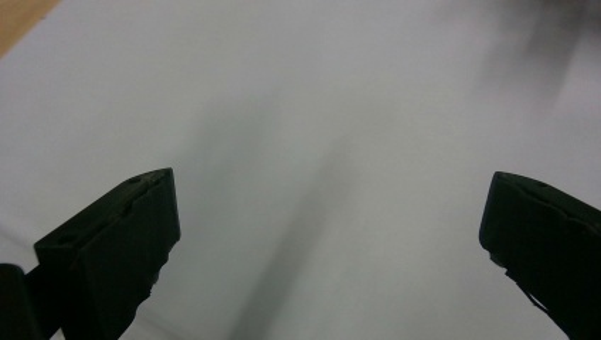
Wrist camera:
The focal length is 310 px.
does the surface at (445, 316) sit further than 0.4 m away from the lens nope
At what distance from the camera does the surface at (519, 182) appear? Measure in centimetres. 7.8 cm
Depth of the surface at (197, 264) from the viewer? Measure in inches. 8.4 in
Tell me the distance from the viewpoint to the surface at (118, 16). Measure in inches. 10.9 in
